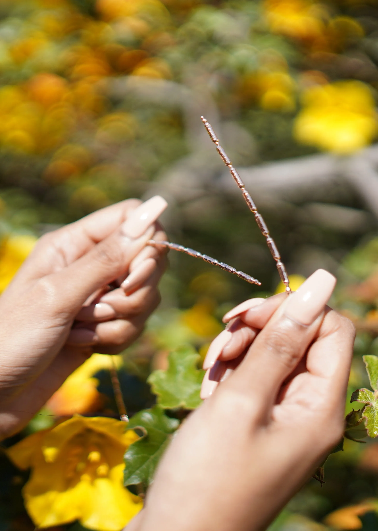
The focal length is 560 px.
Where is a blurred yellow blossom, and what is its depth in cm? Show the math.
Pixel: (82, 388)
Edge pixels: (57, 415), (113, 356)
Apparent span = sqrt((113 - 57)**2 + (415 - 356)**2) = 81 px
Real span ~ 5.4 cm
Depth = focal length * real span / apparent span = 560 * 5.4 / 81 = 37.3 cm
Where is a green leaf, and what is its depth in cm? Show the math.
Pixel: (147, 445)
Edge pixels: (133, 484), (161, 408)
Apparent span = sqrt((161 - 133)**2 + (484 - 408)**2) = 81 px
Real span ~ 4.0 cm
Depth = focal length * real span / apparent span = 560 * 4.0 / 81 = 27.7 cm
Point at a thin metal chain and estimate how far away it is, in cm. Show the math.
Pixel: (250, 205)
Edge pixels: (202, 116), (290, 291)
Apparent span = sqrt((290 - 202)**2 + (291 - 116)**2) = 196 px
Real span ~ 8.9 cm
Depth = focal length * real span / apparent span = 560 * 8.9 / 196 = 25.4 cm
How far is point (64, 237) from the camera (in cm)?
36.0
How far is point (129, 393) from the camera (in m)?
0.354
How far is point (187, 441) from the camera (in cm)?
20.8
